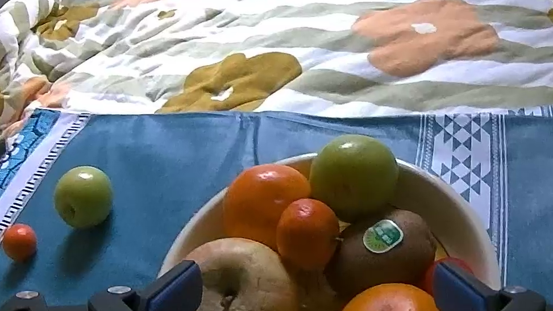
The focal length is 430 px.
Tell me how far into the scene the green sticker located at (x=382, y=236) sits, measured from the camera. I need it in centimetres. 22.7 centimetres
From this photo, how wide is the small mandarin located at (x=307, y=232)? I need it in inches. 1.3 inches
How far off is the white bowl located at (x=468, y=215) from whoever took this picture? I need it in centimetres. 23.5 centimetres
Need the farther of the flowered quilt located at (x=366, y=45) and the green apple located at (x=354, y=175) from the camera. the flowered quilt
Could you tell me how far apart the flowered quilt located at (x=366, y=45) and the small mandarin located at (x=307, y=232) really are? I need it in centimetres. 62.5 centimetres
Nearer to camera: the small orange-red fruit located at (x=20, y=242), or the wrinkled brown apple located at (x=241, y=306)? the wrinkled brown apple
